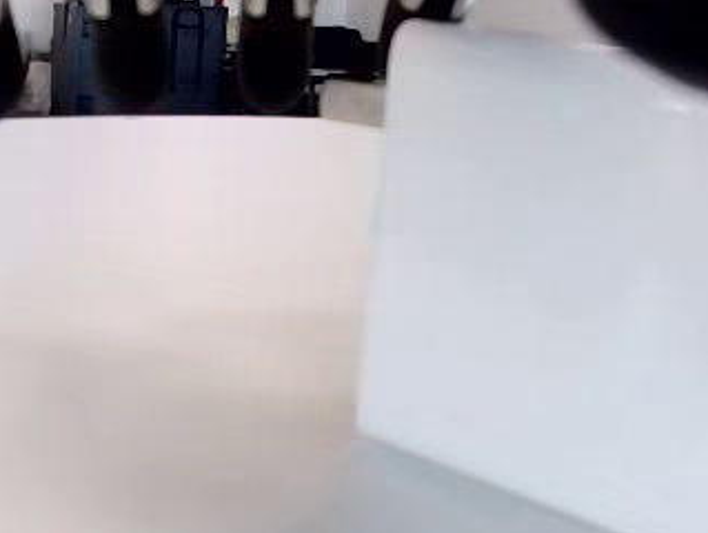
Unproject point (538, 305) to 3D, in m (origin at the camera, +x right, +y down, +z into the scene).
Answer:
(0.024, 0.005, 0.120)

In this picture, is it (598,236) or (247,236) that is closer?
(598,236)

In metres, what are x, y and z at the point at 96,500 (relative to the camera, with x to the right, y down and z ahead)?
(-0.032, 0.029, 0.111)

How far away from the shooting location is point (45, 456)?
120 mm

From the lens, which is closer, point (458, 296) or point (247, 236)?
point (458, 296)

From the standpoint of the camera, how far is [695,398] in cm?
10.8

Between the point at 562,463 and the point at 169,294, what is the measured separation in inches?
4.03

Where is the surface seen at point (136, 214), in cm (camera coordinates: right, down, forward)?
(-6.3, -1.6, 26.5)

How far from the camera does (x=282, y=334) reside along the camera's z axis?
176mm

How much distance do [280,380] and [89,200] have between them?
5.73 inches

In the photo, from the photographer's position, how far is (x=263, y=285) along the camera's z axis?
0.20m

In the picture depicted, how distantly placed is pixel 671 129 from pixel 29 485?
9.3cm

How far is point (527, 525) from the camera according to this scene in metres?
0.12

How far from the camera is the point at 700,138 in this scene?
0.10 metres

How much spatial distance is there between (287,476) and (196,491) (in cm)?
1.3

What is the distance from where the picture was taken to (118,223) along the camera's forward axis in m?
0.25

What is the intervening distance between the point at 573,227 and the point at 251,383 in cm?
6.3

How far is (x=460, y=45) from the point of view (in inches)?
4.76

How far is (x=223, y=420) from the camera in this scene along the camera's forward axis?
0.14m

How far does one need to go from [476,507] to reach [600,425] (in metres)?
0.02

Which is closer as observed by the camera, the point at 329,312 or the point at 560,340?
the point at 560,340
